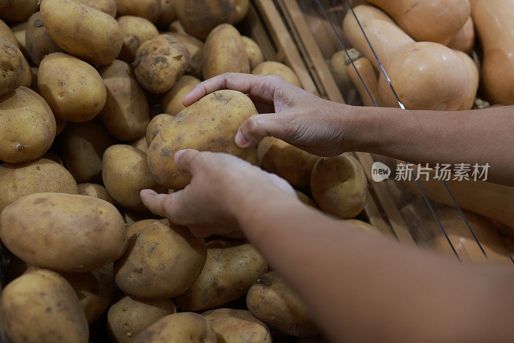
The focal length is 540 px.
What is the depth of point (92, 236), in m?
0.465
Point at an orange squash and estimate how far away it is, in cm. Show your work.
Pixel: (408, 63)
Edges: (345, 17), (461, 103)
Apparent span = sqrt((461 - 345)^2 + (103 - 17)^2) = 144 px
Physical span: about 18.5 cm
Distance = focal length * physical span / apparent span = 540 * 18.5 / 144 = 69.4 cm
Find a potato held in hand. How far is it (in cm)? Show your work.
Pixel: (199, 133)
Edges: (151, 171), (248, 97)
Apparent span = sqrt((248 - 151)^2 + (171 - 97)^2) = 122 px
Physical span: about 11.7 cm
Distance = focal length * physical span / apparent span = 540 * 11.7 / 122 = 51.8 cm
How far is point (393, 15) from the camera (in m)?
0.777
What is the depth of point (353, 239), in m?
0.377
